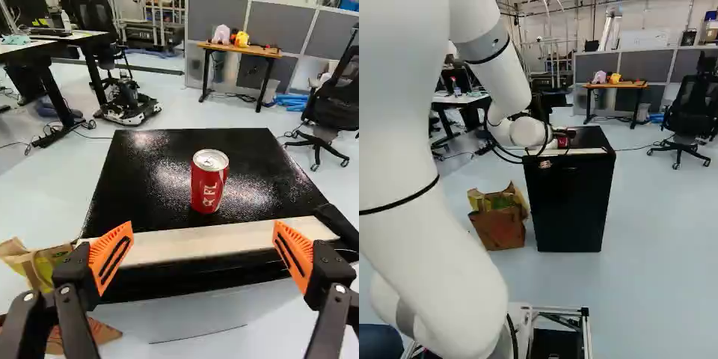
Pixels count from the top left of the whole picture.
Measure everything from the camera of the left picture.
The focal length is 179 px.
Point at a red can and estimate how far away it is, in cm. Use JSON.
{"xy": [208, 186], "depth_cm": 28.7}
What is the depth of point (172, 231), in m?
0.302
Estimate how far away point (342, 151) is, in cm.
205.8
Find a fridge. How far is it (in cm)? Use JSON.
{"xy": [253, 160], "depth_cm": 45.7}
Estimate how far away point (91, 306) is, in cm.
11.8
